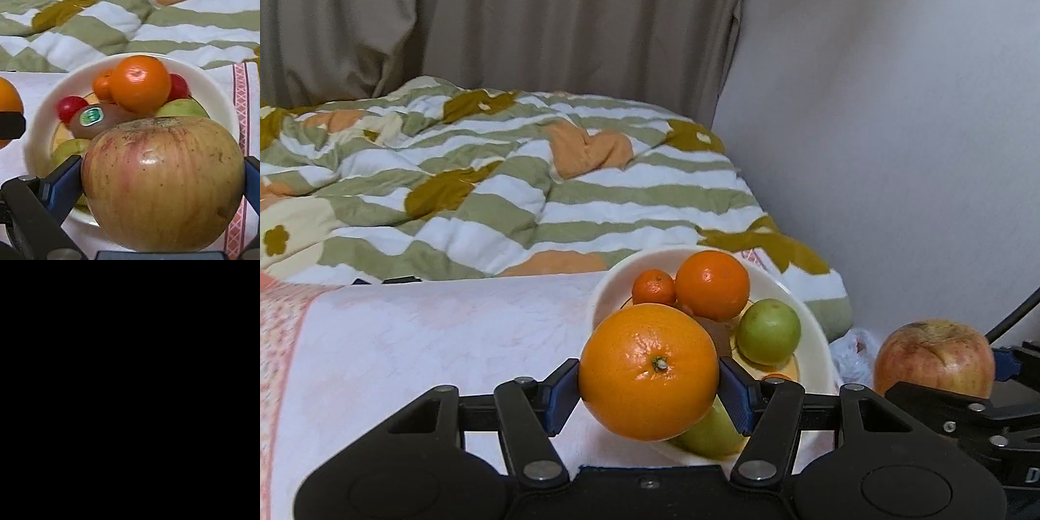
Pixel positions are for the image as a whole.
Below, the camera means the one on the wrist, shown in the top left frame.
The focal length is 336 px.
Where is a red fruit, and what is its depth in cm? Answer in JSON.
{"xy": [72, 108], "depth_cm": 33.2}
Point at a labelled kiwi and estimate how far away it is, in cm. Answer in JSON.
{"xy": [96, 118], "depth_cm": 29.3}
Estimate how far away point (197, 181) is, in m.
0.11
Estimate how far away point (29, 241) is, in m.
0.06
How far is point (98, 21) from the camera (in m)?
0.73
